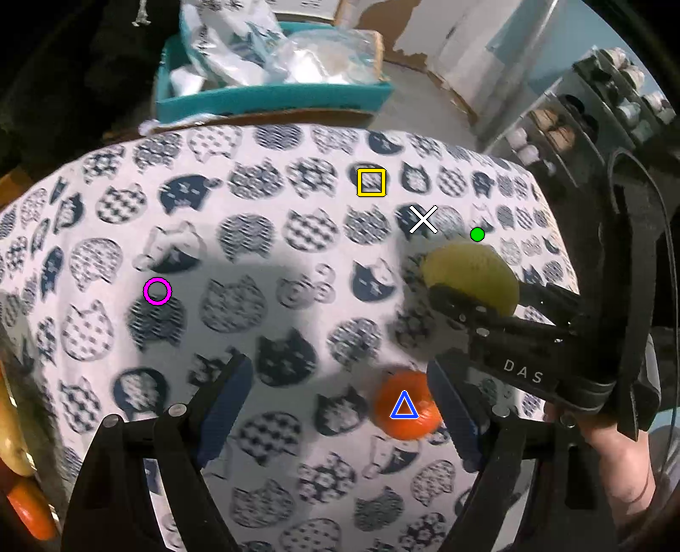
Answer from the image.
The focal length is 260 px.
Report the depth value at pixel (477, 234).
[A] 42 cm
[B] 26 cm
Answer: B
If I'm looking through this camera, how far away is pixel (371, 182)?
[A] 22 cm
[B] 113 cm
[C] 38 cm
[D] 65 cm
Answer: A
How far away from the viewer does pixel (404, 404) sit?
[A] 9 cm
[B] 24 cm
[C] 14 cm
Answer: C
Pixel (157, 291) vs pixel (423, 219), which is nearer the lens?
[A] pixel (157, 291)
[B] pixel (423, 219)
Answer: A
